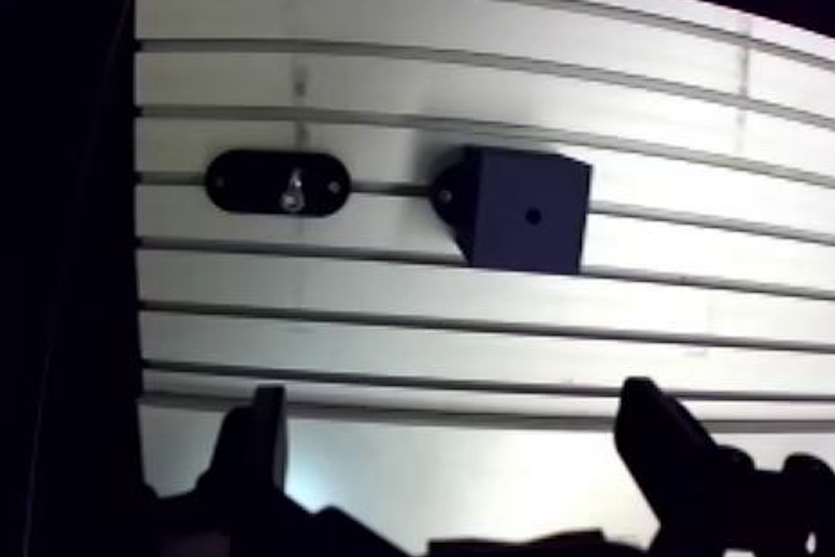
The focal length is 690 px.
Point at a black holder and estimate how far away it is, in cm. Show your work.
Position in the image: (512, 194)
Endpoints: (503, 268), (514, 151)
Size in the image = sqrt((514 - 503)**2 + (268 - 151)**2) = 118 px
True size ~ 7.5 cm
Depth = focal length * true size / size in the image = 690 * 7.5 / 118 = 43.9 cm
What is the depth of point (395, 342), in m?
0.529
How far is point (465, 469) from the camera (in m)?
0.551
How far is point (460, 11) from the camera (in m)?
0.449
